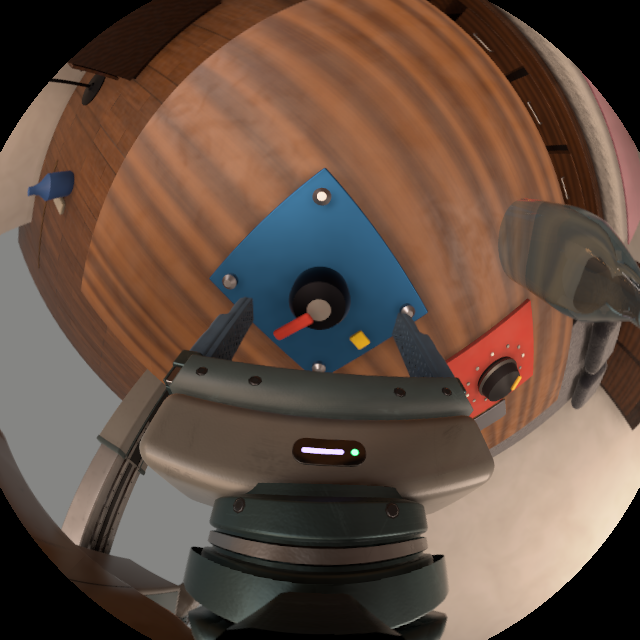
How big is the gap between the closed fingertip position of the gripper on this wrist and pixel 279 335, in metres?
0.047

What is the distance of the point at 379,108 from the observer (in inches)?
4.94

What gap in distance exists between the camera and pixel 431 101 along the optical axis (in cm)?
11.3

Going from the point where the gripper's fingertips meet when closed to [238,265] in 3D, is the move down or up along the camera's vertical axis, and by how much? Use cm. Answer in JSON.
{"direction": "up", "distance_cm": 5.1}

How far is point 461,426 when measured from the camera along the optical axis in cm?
5.5

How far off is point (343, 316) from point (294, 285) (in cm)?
5.1

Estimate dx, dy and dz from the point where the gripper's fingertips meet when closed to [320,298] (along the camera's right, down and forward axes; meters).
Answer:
(-0.003, -0.015, 0.014)

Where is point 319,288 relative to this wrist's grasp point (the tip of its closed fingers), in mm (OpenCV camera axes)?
(-4, -23, 12)

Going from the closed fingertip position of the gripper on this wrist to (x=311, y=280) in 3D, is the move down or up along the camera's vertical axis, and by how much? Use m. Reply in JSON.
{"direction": "up", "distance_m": 0.030}

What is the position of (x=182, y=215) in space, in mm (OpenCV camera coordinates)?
(-145, -110, 180)

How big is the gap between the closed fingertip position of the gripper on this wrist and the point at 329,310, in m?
0.018

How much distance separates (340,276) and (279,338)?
78 mm

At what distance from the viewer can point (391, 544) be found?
0.079 feet

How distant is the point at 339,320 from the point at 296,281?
0.051 m

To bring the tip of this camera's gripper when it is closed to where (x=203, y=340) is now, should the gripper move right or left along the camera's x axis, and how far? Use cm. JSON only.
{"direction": "left", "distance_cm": 6.6}

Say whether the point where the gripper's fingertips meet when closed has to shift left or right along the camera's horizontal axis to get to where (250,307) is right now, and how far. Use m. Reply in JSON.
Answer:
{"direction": "left", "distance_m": 0.054}

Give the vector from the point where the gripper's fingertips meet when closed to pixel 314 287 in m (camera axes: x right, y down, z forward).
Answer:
(-0.008, -0.024, 0.012)

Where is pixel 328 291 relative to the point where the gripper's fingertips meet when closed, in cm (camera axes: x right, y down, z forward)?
(0.3, -2.1, 1.3)

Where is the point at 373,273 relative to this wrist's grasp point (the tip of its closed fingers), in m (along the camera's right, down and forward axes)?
(0.047, -0.042, 0.036)

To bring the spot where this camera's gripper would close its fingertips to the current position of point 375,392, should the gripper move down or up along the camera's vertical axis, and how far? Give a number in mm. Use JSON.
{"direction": "down", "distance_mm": 28}
